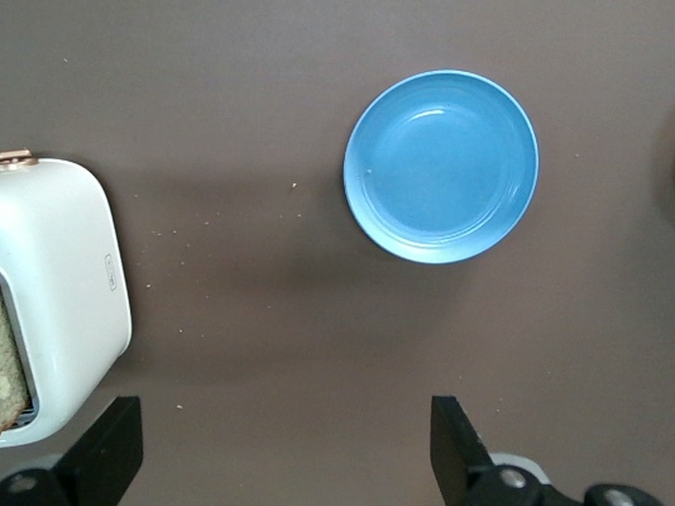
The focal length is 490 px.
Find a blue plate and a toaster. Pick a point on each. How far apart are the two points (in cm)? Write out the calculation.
Blue plate: at (443, 166), depth ≈ 51.1 cm
Toaster: at (27, 220), depth ≈ 37.4 cm
Difference in the image plane ≈ 35.8 cm
Depth difference = 51.1 - 37.4 = 13.7 cm
Total distance = sqrt(difference in the image plane^2 + depth difference^2) = sqrt(35.8^2 + 13.7^2) = 38.3 cm
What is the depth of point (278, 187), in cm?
52.0
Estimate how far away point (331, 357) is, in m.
0.57
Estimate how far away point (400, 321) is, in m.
0.56
